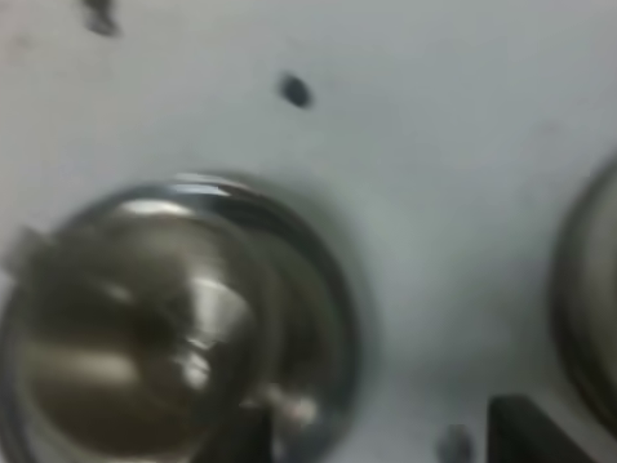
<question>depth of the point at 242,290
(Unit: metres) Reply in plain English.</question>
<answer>From the viewpoint of this photo, the point at 242,290 is 0.193 metres away.</answer>
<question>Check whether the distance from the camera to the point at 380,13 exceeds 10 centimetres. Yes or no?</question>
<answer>yes</answer>
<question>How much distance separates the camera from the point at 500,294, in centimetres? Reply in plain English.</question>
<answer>The point at 500,294 is at a depth of 20.0 centimetres.</answer>
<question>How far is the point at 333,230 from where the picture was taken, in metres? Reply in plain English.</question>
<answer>The distance between the lens and the point at 333,230 is 0.208 metres.</answer>
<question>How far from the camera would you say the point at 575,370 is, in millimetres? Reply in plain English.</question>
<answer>Looking through the camera, the point at 575,370 is about 192 millimetres away.</answer>
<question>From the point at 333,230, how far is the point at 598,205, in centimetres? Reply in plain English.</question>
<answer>Between the point at 333,230 and the point at 598,205, the distance is 6.8 centimetres.</answer>
